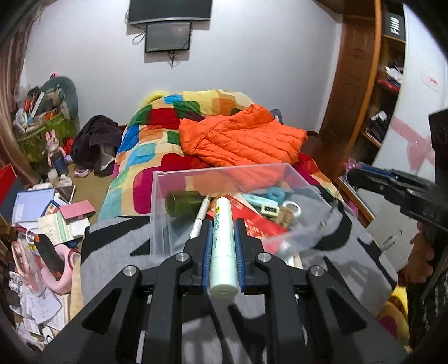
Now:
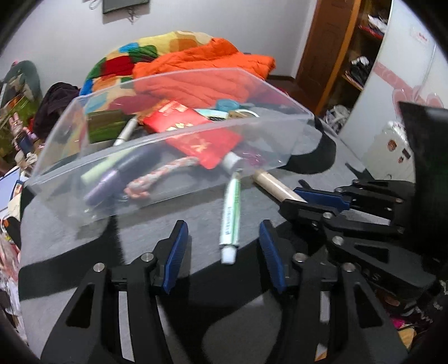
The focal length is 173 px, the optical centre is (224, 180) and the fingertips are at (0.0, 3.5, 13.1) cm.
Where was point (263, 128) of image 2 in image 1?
[308, 232]
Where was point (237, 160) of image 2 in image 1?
[288, 248]
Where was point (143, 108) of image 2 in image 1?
[211, 189]
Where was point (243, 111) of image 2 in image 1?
[289, 202]
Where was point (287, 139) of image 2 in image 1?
[319, 229]
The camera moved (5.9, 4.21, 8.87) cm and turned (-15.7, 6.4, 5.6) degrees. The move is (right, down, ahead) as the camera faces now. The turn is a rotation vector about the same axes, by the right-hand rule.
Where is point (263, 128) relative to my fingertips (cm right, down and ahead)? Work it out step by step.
In image 1: (308, 232)
Lens distortion: too large to triangulate
Depth ≈ 13.2 cm
Right of the camera ≈ 3.2 cm
Down from the camera ≈ -4.2 cm
From the fingertips = (right, down, depth) - fingertips = (3.2, -4.2, 13.2) - (0.0, 3.5, 13.1) = (3.2, -7.7, 0.1) cm
Between the fingers? no
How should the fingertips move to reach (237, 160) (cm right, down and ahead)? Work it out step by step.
In image 1: (288, 248)
Lens distortion: too large to triangulate
Depth ≈ 15.1 cm
Right of the camera = (x - centre x) * depth / focal length = (237 - 224) * 15.1 / 173 = 1.1 cm
Down from the camera = (y - centre y) * depth / focal length = (160 - 180) * 15.1 / 173 = -1.7 cm
From the fingertips = (right, down, depth) - fingertips = (1.1, -1.7, 15.1) - (0.0, 3.5, 13.1) = (1.1, -5.2, 2.0) cm
Between the fingers? no
